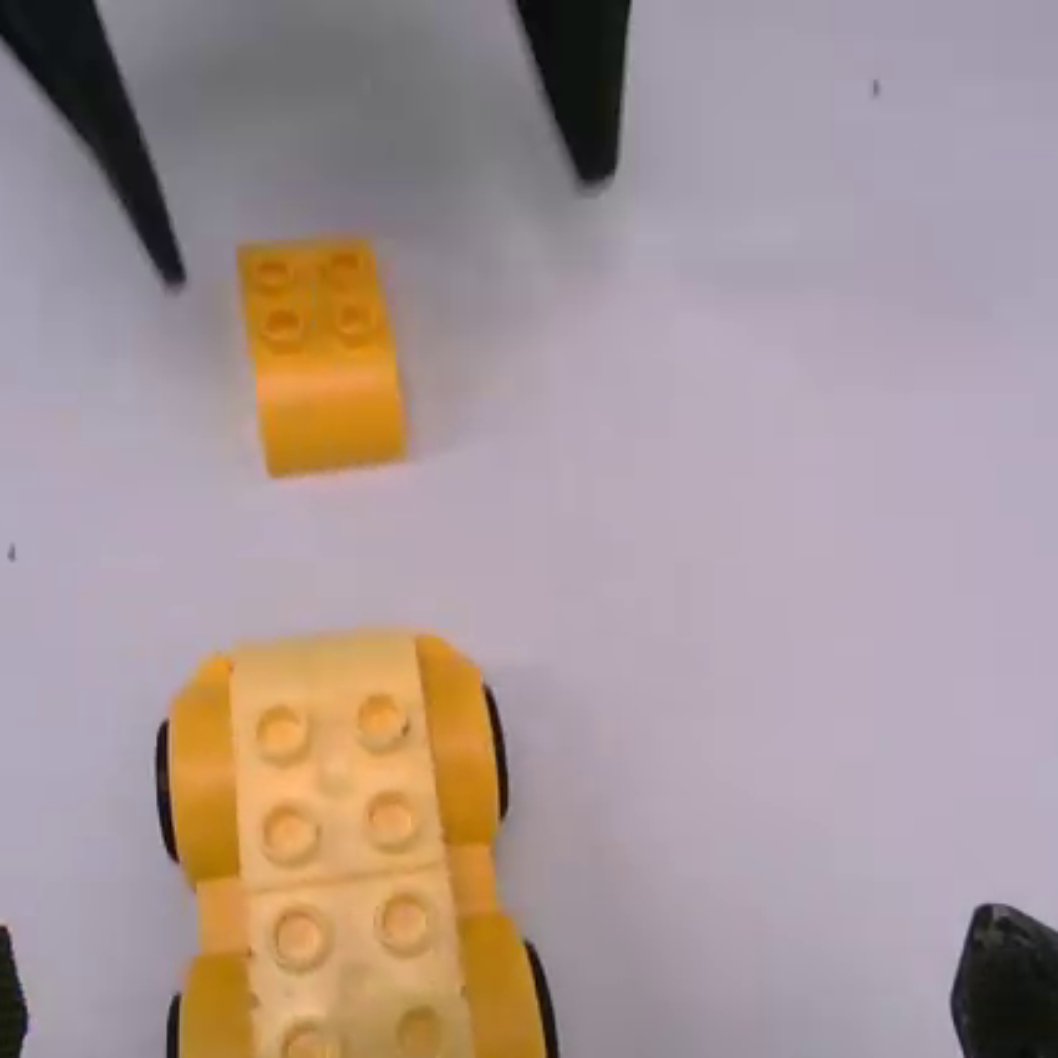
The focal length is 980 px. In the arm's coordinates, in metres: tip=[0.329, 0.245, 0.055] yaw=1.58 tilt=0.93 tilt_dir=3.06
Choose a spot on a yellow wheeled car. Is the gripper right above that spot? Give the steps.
Yellow wheeled car: at (349, 924)
Where the gripper would land: (443, 1014)
Error right in the image ≈ -0.015 m
Error up in the image ≈ 0.012 m
Image right, in the arm's axes = (cos(yaw), sin(yaw)) = (cos(1.58), sin(1.58)) = (-0.009, 1.000)
Image up, in the arm's axes = (-sin(yaw), cos(yaw)) = (-1.000, -0.009)
Move = error right × image right + error up × image up = -0.015 × (-0.009, 1.000) + 0.012 × (-1.000, -0.009) = (-0.012, -0.015) m
Goal = tip + move = (0.329, 0.245) + (-0.012, -0.015) = (0.317, 0.230) m
Distance to move = √((-0.012)² + (-0.015)²) = 0.019 m
Lined up (within 0.02 m)? 0.019 < 0.02, so yes
